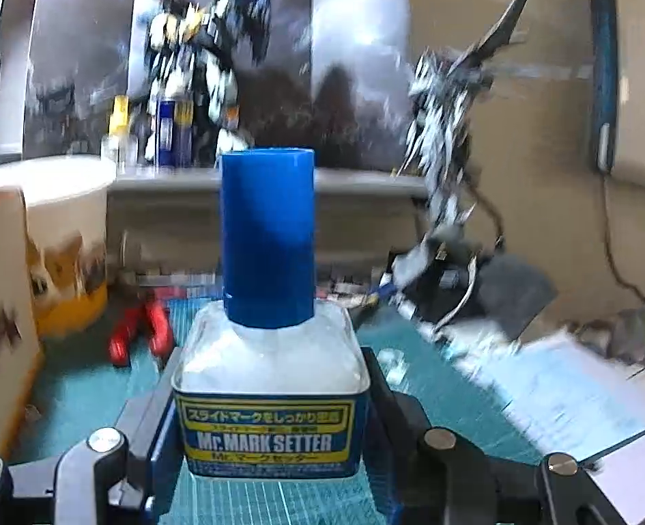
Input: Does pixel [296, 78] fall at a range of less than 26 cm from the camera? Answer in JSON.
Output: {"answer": false}
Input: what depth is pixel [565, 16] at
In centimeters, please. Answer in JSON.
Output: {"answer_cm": 69.3}
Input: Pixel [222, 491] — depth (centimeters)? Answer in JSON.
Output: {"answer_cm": 20.8}
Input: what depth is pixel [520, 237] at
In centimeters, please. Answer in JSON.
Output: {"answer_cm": 80.6}
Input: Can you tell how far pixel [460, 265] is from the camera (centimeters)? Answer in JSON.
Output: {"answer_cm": 44.6}
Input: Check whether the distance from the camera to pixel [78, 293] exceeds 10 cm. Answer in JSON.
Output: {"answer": true}
